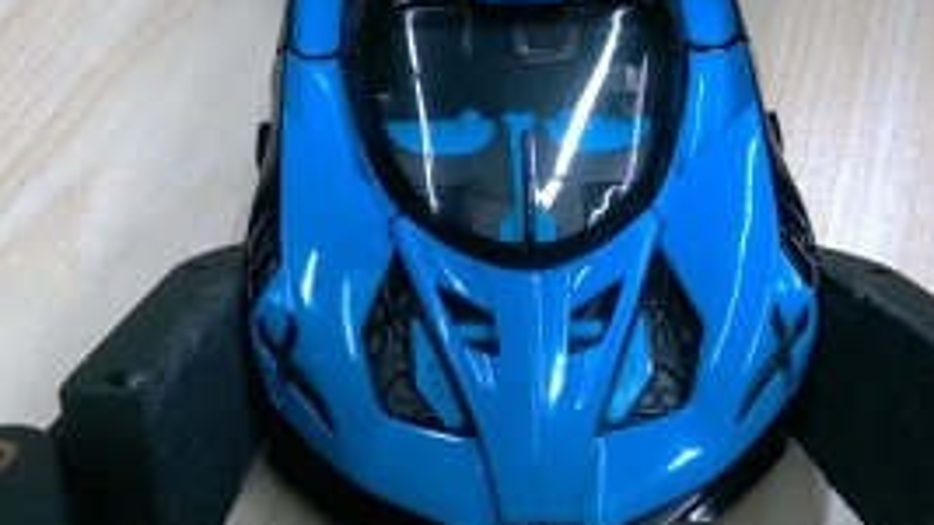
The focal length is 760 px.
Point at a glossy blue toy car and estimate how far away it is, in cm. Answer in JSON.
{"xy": [533, 267], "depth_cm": 7.9}
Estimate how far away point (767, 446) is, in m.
0.086
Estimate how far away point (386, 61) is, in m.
0.091
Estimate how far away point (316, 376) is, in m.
0.077
